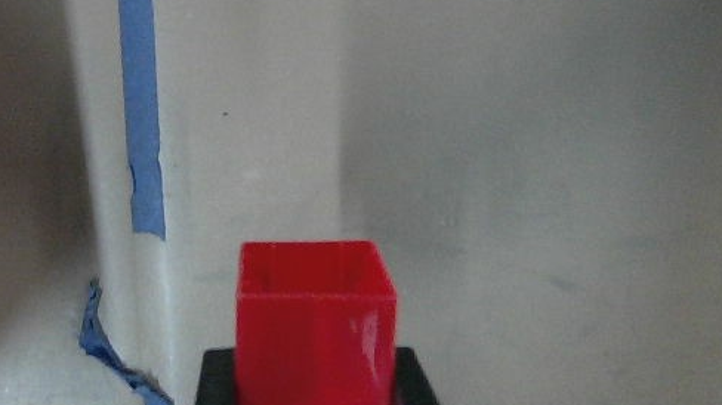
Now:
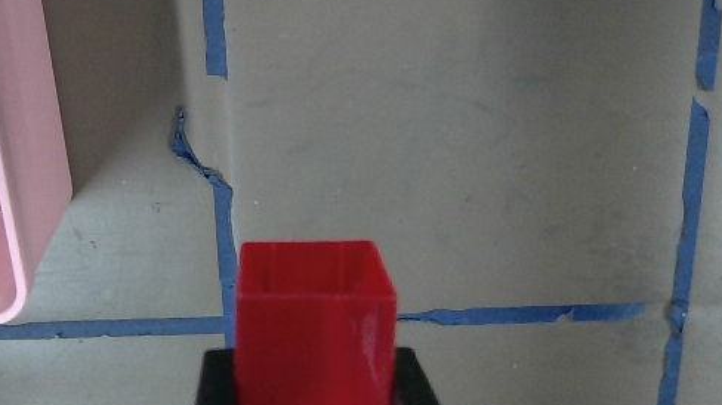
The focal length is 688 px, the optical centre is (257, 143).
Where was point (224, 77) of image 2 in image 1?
[159, 236]
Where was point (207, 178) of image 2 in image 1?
[135, 387]
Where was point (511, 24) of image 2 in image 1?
[610, 161]
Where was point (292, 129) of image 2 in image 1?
hidden
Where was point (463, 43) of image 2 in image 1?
[535, 189]
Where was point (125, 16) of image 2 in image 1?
[3, 144]
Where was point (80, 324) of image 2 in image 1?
out of view
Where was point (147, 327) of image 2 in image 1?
out of view
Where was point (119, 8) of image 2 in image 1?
out of view
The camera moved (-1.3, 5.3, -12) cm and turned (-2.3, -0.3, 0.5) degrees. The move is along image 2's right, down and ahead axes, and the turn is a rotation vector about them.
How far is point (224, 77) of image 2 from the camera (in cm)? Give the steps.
Match in image 1: (159, 236)
Lens distortion: small
With the camera's turn undone = (159, 236) rotated by (2.3, 0.3, -0.5) degrees = (164, 209)
Shift in y = 209 - 77 = 132 px
Pixels from centre = 209 - 143 = 66 px
Depth = (focal length × move down - pixels from centre × move ahead) / shift = (688 × 5.3 - 66 × (-12)) / 132 = (3646.4 - (-792)) / 132 = 4438.4 / 132 = 33.6 cm
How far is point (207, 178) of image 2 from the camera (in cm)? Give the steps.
Match in image 1: (135, 387)
Lens distortion: small
With the camera's turn undone = (135, 387) rotated by (2.3, 0.3, -0.5) degrees = (142, 357)
Shift in y = 357 - 178 = 179 px
Pixels from centre = 357 - 143 = 214 px
Depth = (focal length × move down - pixels from centre × move ahead) / shift = (688 × 5.3 - 214 × (-12)) / 179 = (3646.4 - (-2568)) / 179 = 6214.4 / 179 = 34.7 cm
